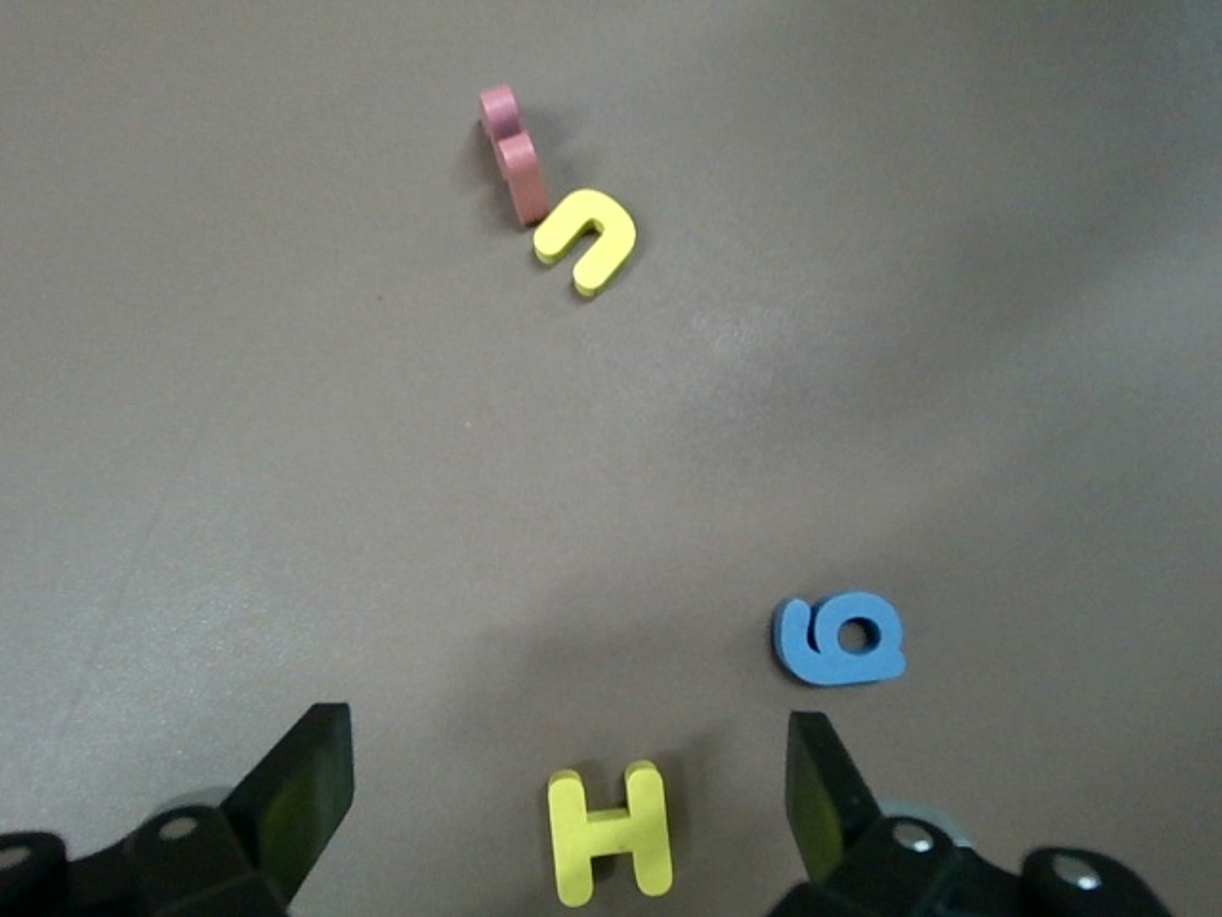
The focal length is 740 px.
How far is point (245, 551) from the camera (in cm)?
19.3
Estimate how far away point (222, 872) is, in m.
0.091
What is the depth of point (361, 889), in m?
0.187
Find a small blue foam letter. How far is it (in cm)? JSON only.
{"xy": [808, 644], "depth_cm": 19.4}
